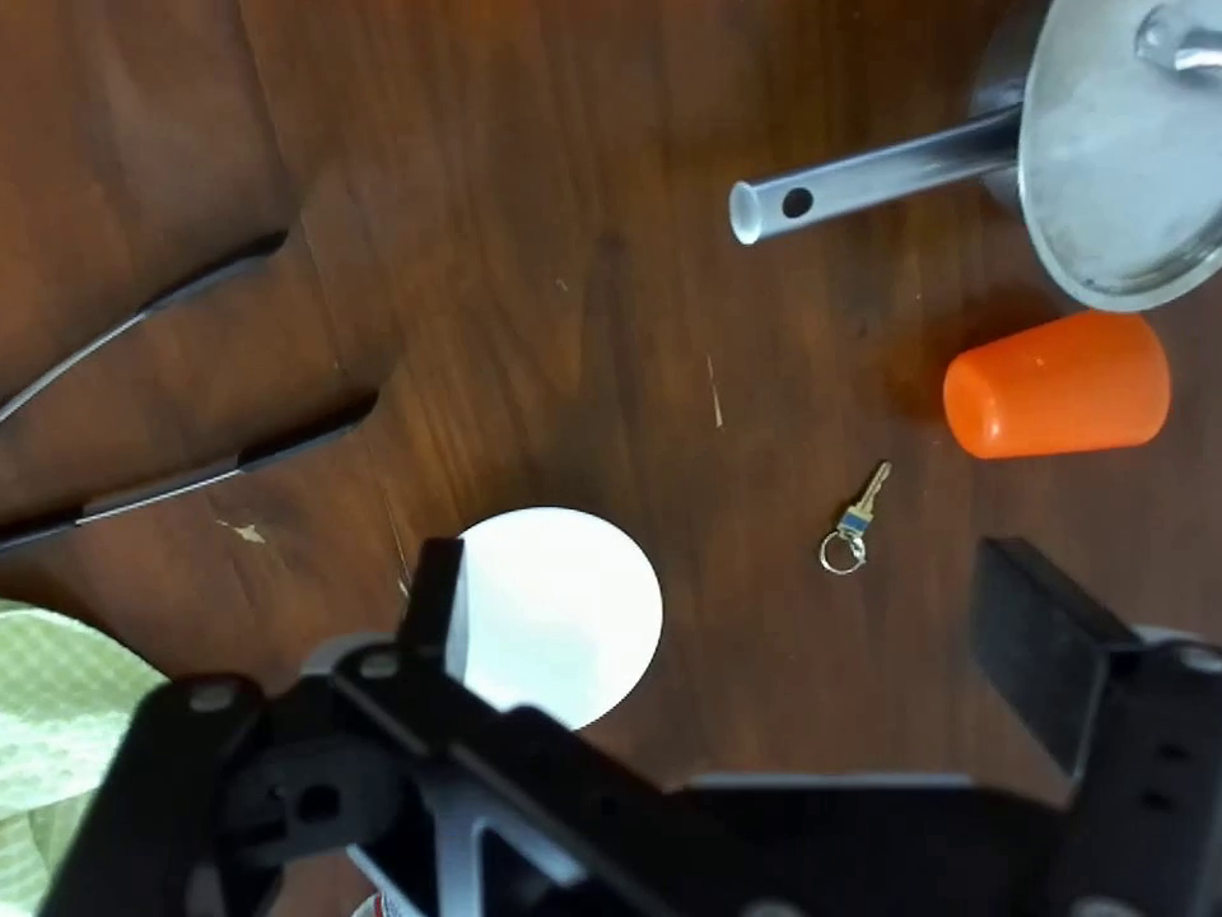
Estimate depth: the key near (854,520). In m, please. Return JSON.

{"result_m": 0.535}

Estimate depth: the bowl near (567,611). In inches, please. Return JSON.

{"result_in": 20.1}

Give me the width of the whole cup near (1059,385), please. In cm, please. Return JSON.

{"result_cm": 6.7}

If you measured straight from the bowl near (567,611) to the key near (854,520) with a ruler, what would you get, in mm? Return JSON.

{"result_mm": 174}

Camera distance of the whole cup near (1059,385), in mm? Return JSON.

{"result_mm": 466}

